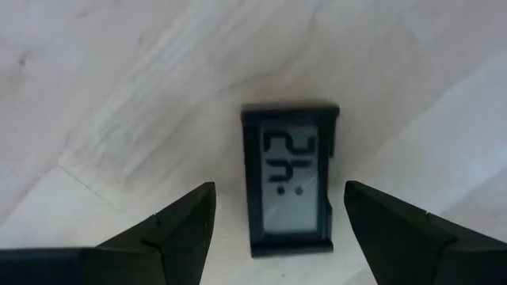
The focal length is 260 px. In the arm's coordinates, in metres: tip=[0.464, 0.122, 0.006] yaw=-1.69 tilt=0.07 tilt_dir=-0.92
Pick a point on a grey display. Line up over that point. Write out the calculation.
Grey display: pixel (290, 178)
Where the gripper would land: (279, 189)
Error right in the picture ~ 0.004 m
Error up in the picture ~ 0.009 m
Picture right, in the arm's axes = (cos(yaw), sin(yaw)) = (cos(-1.69), sin(-1.69)) = (-0.119, -0.993)
Picture up, in the arm's axes = (-sin(yaw), cos(yaw)) = (0.993, -0.119)
Move = error right * picture right + error up * picture up = 0.004 * (-0.119, -0.993) + 0.009 * (0.993, -0.119) = (0.008, -0.005) m
New position = tip + move = (0.464, 0.122) + (0.008, -0.005) = (0.472, 0.117) m
Length of the move = sqrt(0.008**2 + (-0.005)**2) = 0.009 m
Already lined up (within 0.02 m)? 0.009 < 0.02, so yes
